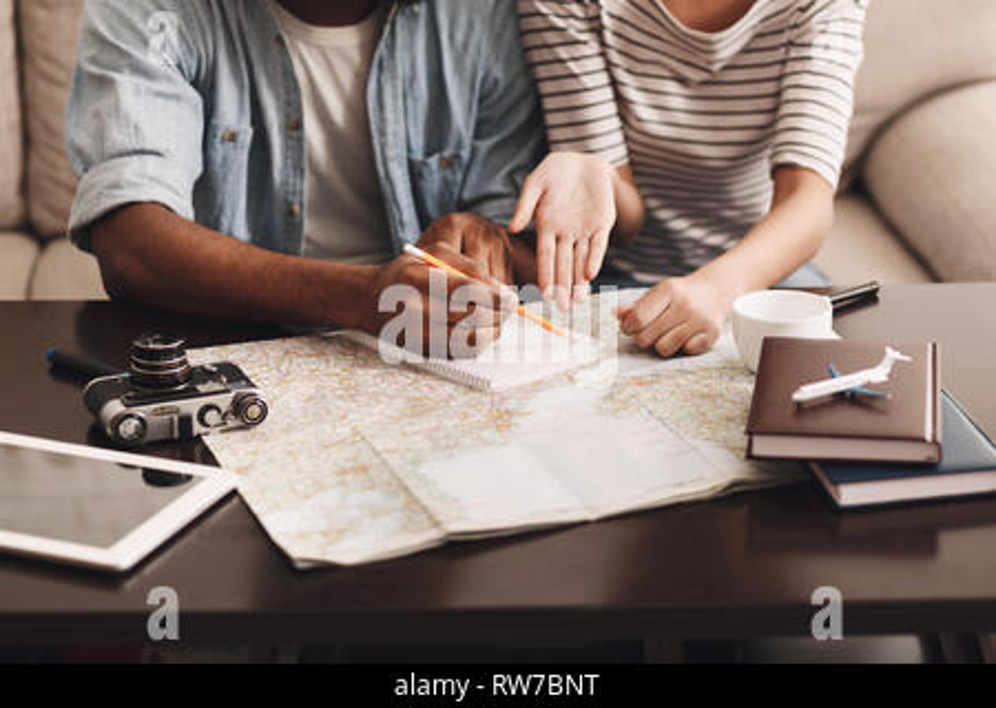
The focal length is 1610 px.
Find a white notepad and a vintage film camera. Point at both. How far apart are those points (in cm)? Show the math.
White notepad: at (501, 357), depth ≈ 135.4 cm
Vintage film camera: at (171, 397), depth ≈ 120.9 cm
Difference in the image plane ≈ 25.0 cm
Depth difference = 135.4 − 120.9 = 14.5 cm
Distance = √(difference in the image plane² + depth difference²) = √(25.0² + 14.5²) = 28.9 cm
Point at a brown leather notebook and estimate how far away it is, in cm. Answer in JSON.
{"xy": [844, 414], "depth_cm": 114.7}
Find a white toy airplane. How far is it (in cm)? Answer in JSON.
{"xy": [851, 381], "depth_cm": 117.1}
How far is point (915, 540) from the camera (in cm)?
109.2
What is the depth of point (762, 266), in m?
1.534
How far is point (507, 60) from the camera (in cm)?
178.1
